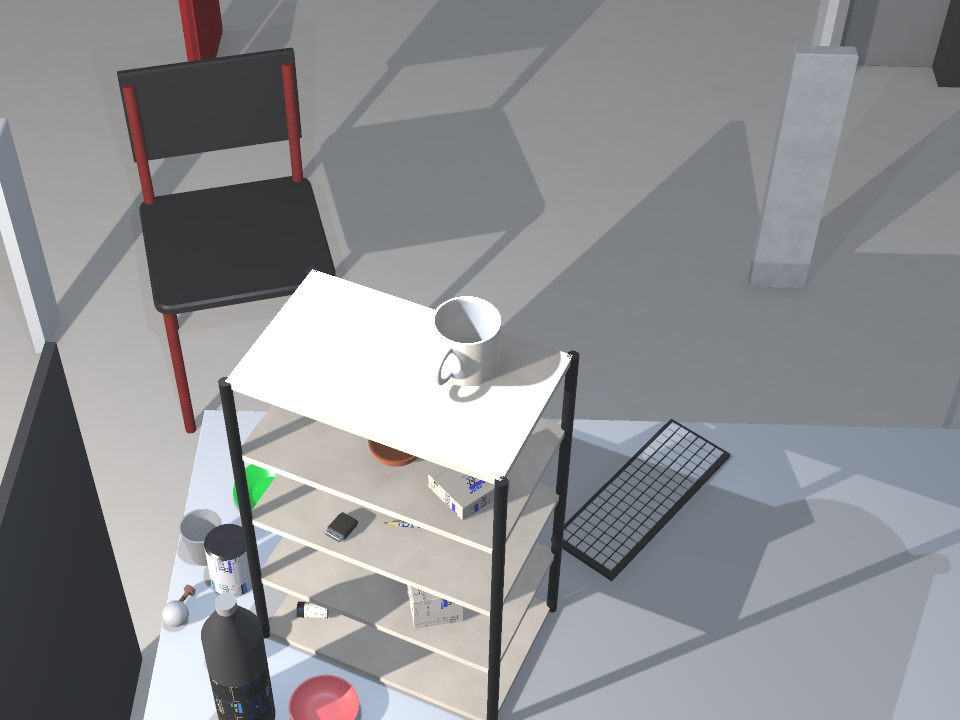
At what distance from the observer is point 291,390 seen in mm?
1992

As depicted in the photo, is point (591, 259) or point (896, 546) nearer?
point (896, 546)

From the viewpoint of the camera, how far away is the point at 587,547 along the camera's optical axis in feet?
8.360

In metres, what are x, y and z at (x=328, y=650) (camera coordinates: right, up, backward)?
(-0.243, -0.466, -2.406)

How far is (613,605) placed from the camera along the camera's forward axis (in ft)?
8.163

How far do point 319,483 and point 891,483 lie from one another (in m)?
1.131

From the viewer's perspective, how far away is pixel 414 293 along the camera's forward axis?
425.3 centimetres

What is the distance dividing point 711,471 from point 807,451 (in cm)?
19.3

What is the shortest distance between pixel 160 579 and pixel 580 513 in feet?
4.482

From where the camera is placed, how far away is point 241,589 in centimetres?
247.7

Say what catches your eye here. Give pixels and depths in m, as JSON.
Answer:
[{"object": "can", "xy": [227, 559], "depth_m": 2.411}, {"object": "mug", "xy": [465, 328], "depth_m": 2.046}]

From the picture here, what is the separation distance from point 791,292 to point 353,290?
2404mm

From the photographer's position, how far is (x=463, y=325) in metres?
2.042

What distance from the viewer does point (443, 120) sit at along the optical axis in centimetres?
480.5

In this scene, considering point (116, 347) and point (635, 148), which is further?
point (635, 148)

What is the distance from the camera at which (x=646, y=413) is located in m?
3.951

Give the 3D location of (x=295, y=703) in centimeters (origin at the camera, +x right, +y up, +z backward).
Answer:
(-28.7, -53.5, -233.6)
